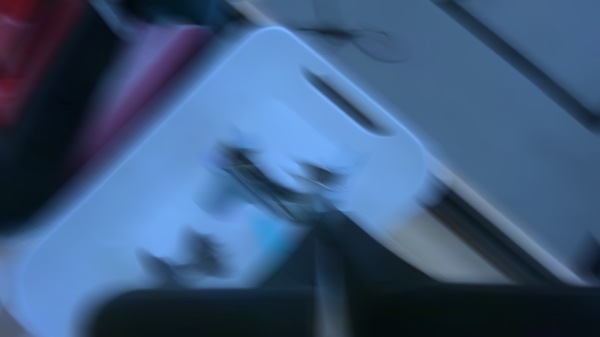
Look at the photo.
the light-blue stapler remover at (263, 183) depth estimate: 5.1 inches
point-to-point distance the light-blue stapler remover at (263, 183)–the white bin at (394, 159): 3.8 inches
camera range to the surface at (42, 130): 6.3 inches
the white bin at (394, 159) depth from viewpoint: 7.5 inches
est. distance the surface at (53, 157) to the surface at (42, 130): 0.7 inches
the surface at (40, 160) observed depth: 6.4 inches
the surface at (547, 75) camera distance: 48.9 inches
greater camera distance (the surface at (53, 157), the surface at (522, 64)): the surface at (522, 64)
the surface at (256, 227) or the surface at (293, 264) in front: the surface at (293, 264)
